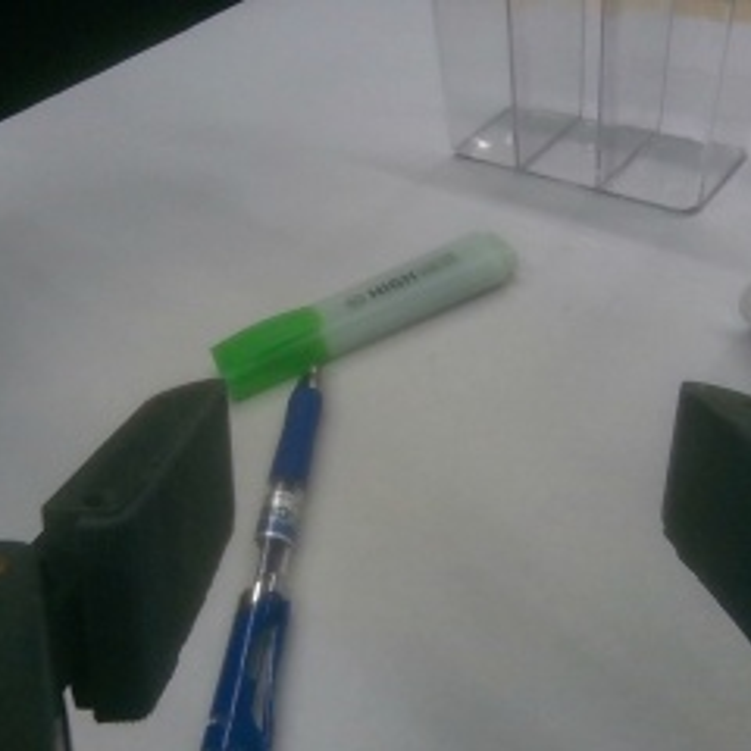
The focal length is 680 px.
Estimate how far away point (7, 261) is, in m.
0.349
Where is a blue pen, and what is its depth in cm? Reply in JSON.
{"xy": [239, 702], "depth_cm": 16.3}
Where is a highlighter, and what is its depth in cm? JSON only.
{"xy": [317, 333], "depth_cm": 24.7}
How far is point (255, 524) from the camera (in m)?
0.209
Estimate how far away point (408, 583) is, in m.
0.186
